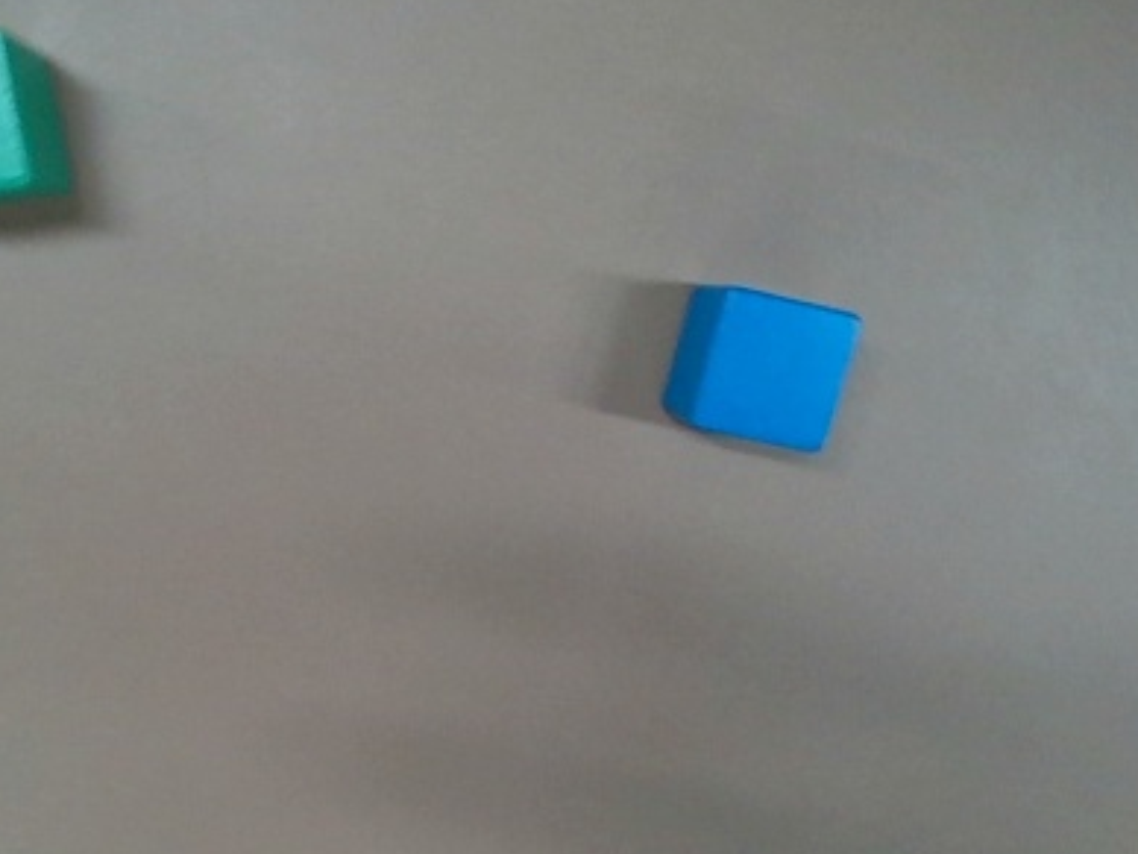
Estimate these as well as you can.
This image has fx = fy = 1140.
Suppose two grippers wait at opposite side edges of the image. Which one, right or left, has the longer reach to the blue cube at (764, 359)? left
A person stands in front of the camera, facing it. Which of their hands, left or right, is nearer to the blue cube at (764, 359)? left
